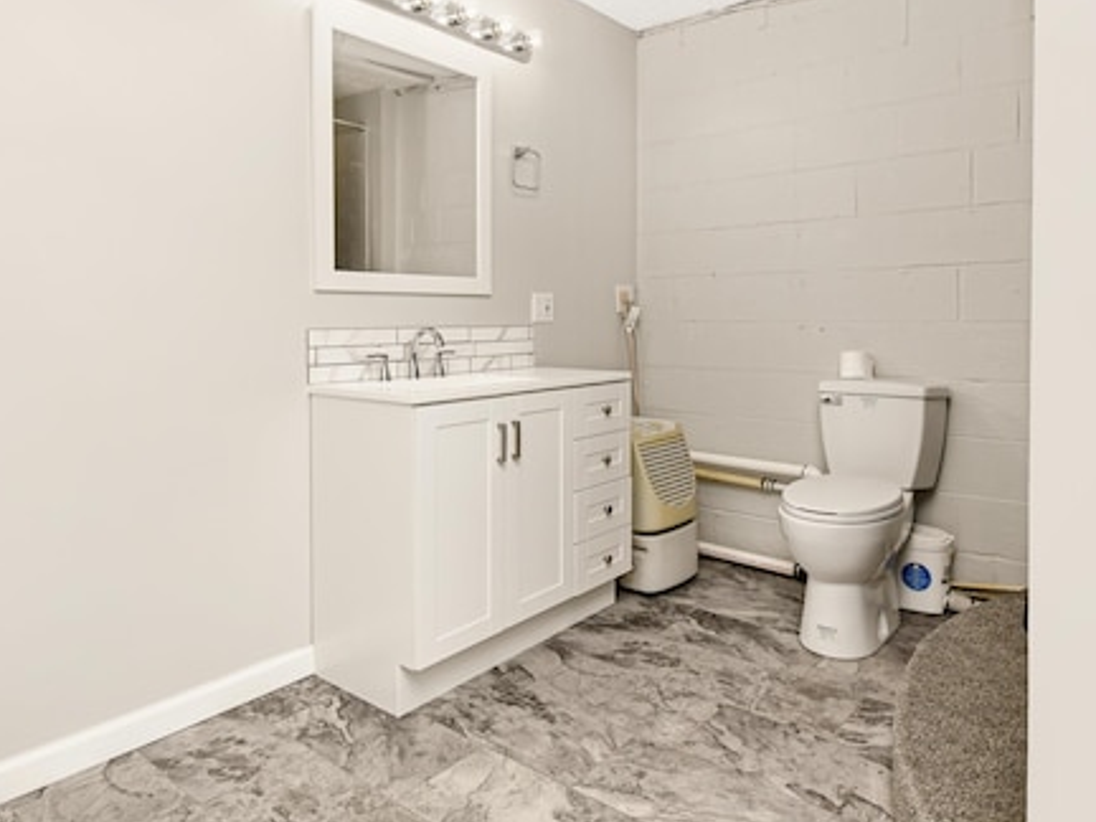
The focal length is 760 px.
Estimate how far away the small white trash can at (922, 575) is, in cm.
265.2
